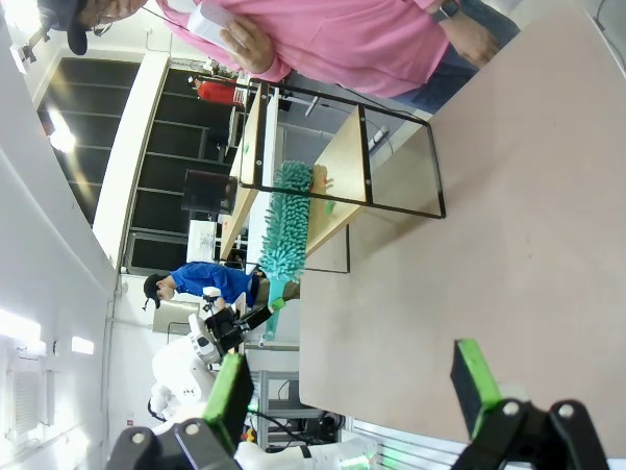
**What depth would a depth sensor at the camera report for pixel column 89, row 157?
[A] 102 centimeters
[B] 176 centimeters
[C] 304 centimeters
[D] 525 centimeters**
D

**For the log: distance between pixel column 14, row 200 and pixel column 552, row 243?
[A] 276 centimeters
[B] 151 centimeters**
A

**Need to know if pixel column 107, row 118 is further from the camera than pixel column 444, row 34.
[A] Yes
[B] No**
A

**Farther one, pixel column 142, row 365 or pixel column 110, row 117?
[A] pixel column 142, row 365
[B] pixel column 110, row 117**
B

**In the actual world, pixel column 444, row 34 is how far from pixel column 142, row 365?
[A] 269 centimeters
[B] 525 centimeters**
B

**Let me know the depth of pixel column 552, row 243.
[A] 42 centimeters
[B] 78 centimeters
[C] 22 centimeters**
A

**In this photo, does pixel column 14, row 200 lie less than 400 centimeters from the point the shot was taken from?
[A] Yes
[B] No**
A

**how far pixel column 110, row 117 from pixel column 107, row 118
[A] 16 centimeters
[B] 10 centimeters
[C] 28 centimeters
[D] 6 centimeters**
D

